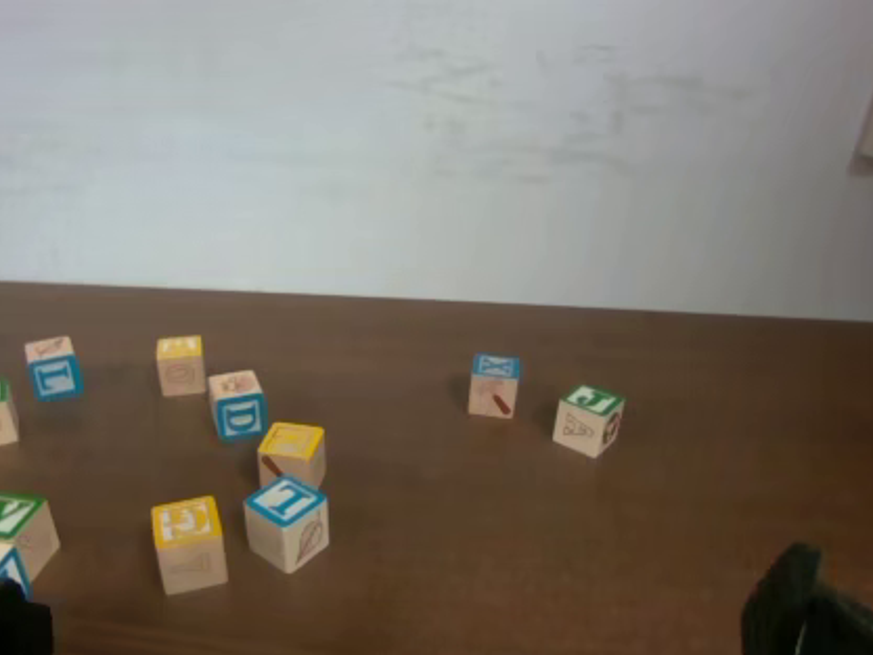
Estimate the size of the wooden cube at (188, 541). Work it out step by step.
Actual size: about 4.2 cm
Endpoints: (182, 503), (197, 589)
Size in pixels = sqrt((197 - 182)^2 + (589 - 503)^2) = 87 px
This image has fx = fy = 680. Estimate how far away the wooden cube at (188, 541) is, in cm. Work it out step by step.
Distance from the camera = focal length * actual size / size in pixels = 680 * 4.2 / 87 = 32.8 cm
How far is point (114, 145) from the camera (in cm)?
59.8
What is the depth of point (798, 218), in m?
0.579
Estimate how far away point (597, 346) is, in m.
0.564
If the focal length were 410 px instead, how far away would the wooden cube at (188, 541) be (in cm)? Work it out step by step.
Distance from the camera = focal length * actual size / size in pixels = 410 * 4.2 / 87 = 19.8 cm
